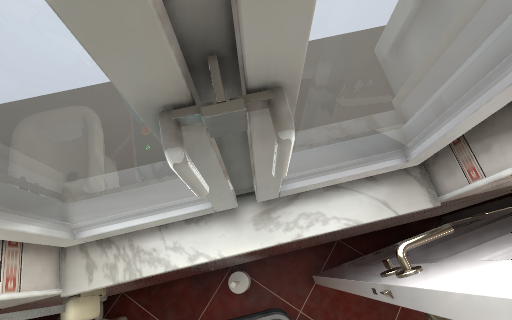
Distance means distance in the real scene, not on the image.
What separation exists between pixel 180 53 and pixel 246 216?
0.505m

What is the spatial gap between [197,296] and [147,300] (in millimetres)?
246

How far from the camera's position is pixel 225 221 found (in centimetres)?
67.6

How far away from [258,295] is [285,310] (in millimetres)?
145

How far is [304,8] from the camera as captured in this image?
0.181 m

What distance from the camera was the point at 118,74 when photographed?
19.7 centimetres

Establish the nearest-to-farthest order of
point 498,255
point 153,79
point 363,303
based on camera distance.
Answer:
point 153,79, point 498,255, point 363,303

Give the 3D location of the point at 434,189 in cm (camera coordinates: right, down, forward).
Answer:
(42.3, 7.0, 69.3)

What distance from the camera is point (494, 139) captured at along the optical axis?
50.2 centimetres

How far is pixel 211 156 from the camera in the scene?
1.181 feet

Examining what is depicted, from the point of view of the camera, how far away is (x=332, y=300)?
141.3 cm

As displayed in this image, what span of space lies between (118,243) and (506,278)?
27.09 inches

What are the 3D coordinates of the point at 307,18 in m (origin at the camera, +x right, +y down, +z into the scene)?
(0.033, -0.092, 0.189)

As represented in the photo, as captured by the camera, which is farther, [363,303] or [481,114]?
[363,303]

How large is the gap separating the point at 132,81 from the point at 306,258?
143.4cm

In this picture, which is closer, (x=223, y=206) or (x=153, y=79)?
(x=153, y=79)

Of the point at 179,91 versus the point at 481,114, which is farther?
the point at 481,114

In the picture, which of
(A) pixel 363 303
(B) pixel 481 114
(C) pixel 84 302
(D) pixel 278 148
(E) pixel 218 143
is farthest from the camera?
(A) pixel 363 303

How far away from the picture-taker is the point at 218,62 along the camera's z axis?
260 mm

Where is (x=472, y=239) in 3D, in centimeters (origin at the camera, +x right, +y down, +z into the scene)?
(54.2, 19.9, 73.3)

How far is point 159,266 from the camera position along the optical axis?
0.645 meters

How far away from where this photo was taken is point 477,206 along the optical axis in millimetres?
1273

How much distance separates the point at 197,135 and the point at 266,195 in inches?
13.33
